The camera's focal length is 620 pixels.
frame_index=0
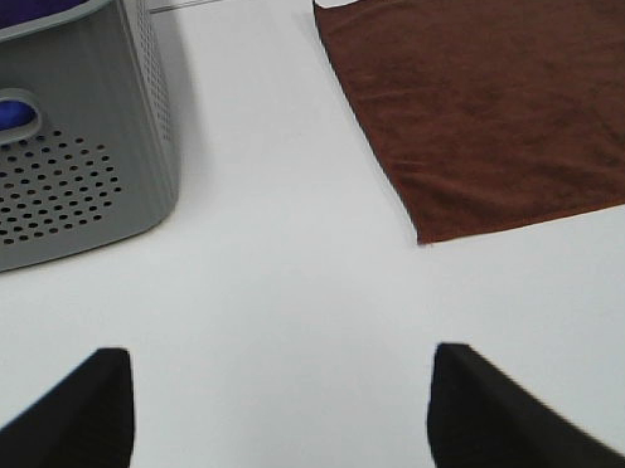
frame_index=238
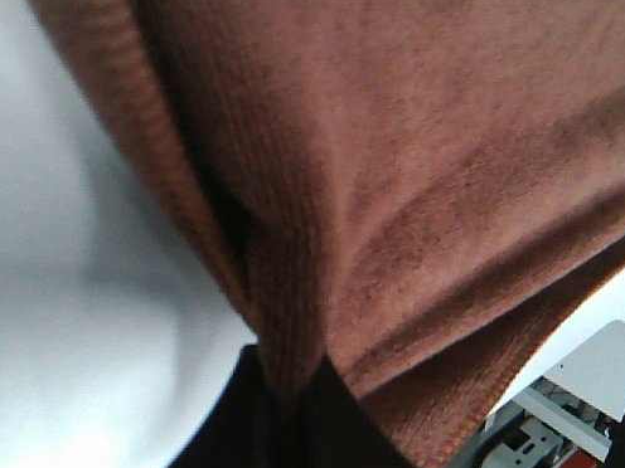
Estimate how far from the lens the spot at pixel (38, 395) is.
~11.0 centimetres
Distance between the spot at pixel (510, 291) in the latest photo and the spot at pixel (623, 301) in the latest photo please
~15.5 centimetres
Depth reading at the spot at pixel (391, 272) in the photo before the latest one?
~44.1 centimetres
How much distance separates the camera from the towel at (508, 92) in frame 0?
~55.9 centimetres
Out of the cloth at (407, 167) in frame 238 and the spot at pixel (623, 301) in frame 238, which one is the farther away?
the spot at pixel (623, 301) in frame 238
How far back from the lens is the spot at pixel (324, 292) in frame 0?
~43.2 centimetres
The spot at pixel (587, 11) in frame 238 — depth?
~17.5 centimetres
